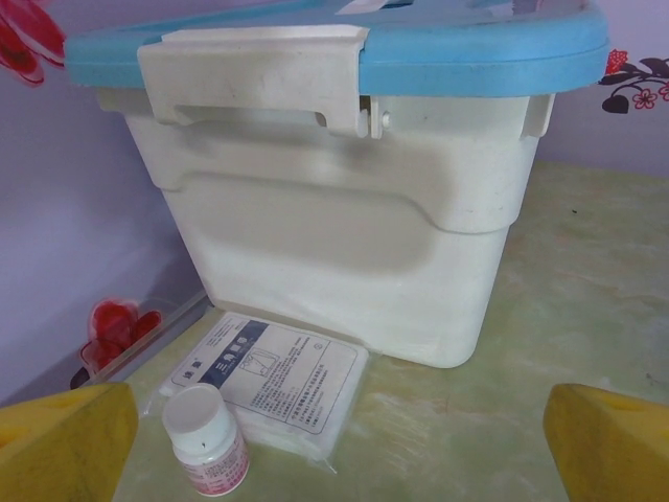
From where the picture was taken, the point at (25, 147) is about 24.7 cm away.
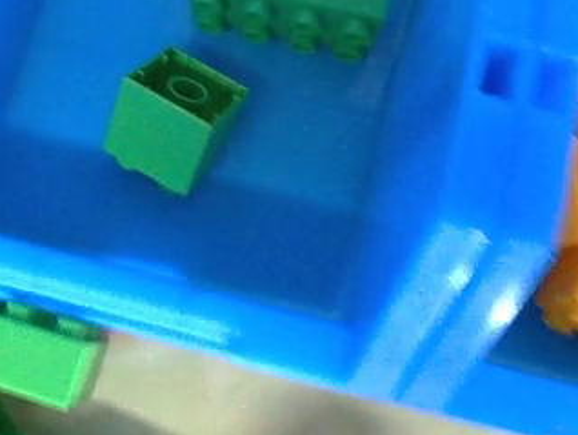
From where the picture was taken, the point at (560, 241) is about 21.2 cm away.
